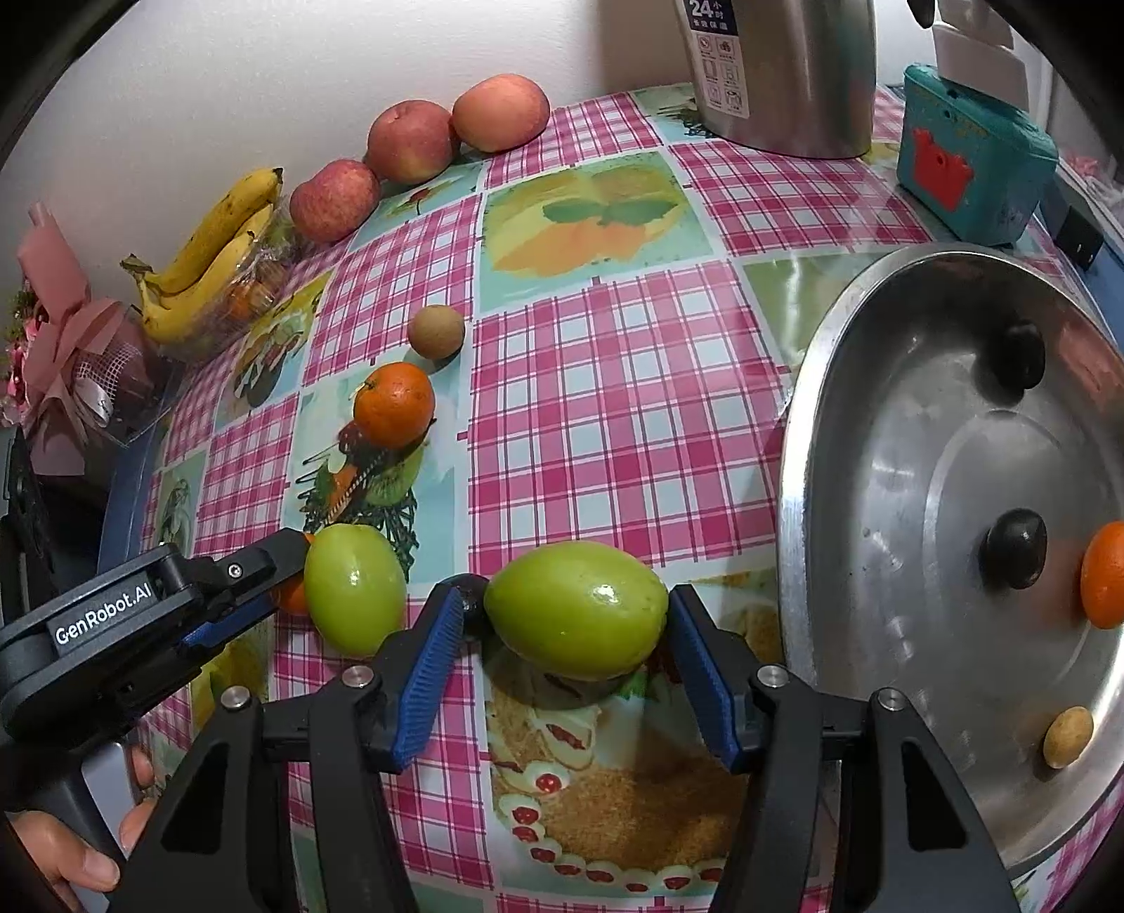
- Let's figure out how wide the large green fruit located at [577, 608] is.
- 4.9 cm wide.
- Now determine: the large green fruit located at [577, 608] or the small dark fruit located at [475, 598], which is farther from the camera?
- Probably the small dark fruit.
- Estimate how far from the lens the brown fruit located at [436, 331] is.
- 17.5 cm, roughly.
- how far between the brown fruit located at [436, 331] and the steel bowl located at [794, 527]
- Just about 15.8 cm.
